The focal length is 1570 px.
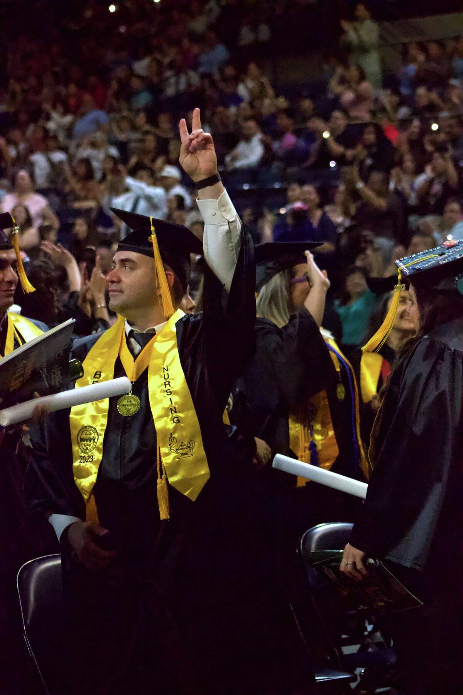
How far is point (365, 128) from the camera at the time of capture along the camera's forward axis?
1672 centimetres

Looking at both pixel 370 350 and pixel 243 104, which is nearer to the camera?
pixel 370 350

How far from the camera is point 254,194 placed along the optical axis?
56.9ft

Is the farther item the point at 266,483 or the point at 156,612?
the point at 266,483

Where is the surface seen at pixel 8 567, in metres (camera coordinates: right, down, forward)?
(-0.88, 0.87, 6.19)

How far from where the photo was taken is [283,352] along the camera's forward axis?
21.2 ft

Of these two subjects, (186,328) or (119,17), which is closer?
(186,328)

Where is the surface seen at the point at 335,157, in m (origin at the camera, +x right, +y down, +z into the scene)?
(1.13, -2.06, 17.06)

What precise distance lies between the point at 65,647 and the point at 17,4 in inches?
953

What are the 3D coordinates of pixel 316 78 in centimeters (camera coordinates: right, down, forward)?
(125, -396, 2319)

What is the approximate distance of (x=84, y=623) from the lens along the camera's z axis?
5.05 metres

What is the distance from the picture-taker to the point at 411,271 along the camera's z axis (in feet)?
14.4

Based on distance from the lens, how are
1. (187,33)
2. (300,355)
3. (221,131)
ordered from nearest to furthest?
(300,355)
(221,131)
(187,33)

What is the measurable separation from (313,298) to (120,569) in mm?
1983

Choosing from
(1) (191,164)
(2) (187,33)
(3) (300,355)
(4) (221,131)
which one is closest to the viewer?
(1) (191,164)

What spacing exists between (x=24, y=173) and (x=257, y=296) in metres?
10.1

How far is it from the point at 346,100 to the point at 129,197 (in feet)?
11.3

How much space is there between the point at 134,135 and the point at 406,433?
16.6 metres

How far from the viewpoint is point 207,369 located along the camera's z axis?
4.95m

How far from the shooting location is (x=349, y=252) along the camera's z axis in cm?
1102

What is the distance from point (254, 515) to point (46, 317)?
3.10 m

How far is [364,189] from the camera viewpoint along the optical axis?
13.9 metres

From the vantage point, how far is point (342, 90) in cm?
1909
